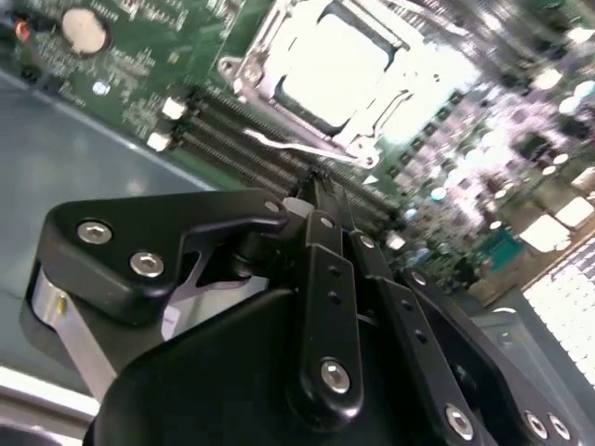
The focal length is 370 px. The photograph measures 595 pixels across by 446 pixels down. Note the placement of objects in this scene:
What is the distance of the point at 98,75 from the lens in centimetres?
19.6

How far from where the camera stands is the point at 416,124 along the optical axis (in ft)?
0.679

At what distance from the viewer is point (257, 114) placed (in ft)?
0.668

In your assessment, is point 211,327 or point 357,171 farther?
point 357,171

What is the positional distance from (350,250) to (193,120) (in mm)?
130

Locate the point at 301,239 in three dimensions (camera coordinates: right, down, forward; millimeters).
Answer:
(2, 6, 116)

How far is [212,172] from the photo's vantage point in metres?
0.222

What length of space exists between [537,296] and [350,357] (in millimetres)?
194

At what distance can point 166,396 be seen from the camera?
0.185ft

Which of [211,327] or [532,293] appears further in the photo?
[532,293]

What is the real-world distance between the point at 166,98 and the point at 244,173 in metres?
0.059

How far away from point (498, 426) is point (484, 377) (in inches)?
0.50

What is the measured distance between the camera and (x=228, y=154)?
0.709 feet

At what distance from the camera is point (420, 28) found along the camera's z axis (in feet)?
0.594

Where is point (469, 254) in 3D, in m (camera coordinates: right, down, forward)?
(0.120, 0.024, 0.254)

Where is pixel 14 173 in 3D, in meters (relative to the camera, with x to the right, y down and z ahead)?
(-0.172, -0.029, 0.222)

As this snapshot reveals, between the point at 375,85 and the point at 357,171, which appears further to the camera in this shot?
the point at 357,171

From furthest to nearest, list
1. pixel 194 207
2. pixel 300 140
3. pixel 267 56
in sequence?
pixel 300 140, pixel 267 56, pixel 194 207

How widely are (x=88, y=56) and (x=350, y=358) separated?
202 millimetres

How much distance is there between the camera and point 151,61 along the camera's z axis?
0.192 metres

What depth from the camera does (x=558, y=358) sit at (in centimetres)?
18.7

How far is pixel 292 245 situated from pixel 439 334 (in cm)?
5.0

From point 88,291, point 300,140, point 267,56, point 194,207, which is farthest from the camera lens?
point 300,140
